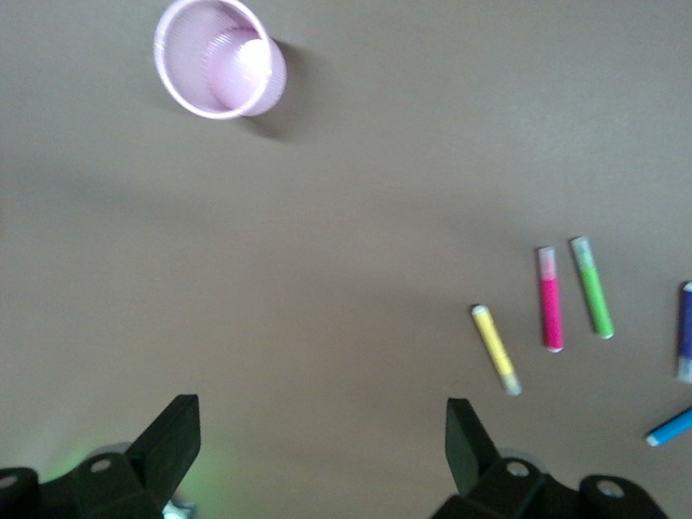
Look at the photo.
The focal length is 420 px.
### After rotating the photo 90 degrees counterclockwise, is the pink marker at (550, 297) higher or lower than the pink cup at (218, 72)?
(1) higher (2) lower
1

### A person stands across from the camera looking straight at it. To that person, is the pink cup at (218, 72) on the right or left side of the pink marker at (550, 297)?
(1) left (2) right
2

